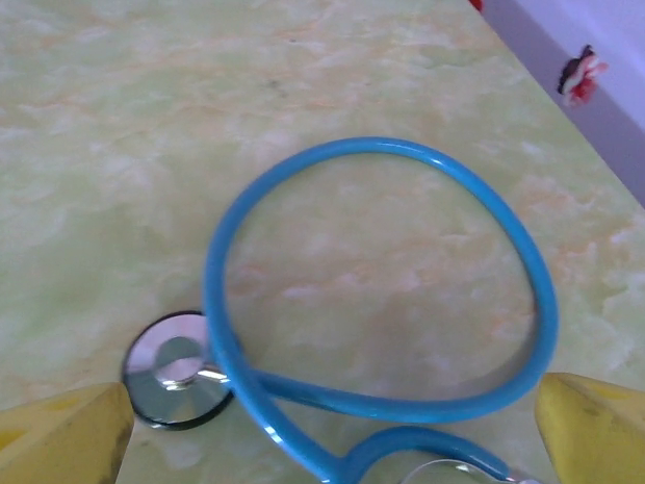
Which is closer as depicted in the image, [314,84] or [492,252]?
[492,252]

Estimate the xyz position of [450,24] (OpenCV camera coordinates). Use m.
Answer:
(0.102, -0.173, 0.319)

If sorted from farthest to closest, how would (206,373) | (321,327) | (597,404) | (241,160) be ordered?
(241,160) > (321,327) > (206,373) > (597,404)

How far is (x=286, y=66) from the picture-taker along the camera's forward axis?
10.55 inches

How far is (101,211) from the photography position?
0.638 feet

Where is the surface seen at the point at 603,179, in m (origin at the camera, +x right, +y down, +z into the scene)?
(0.171, -0.038, 0.242)

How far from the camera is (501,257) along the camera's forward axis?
0.204 metres

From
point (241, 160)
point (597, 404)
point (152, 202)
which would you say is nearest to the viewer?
point (597, 404)

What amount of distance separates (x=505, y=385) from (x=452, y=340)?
2.7 cm

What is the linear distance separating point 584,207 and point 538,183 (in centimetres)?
2.8

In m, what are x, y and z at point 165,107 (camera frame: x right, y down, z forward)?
(-0.092, -0.079, 0.236)

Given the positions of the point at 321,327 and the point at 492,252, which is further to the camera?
the point at 492,252

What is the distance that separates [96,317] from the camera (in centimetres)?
16.7

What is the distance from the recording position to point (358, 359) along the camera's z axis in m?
0.169

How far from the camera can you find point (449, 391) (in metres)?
0.166

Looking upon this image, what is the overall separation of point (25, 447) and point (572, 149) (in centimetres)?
29.5

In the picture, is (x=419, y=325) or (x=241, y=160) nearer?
(x=419, y=325)

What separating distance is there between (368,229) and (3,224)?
0.563 ft

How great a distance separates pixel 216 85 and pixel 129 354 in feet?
0.554

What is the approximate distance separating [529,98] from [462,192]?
4.36 inches

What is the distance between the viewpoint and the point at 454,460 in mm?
147

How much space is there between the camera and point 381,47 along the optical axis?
0.955 feet

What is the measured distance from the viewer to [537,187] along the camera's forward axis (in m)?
0.232
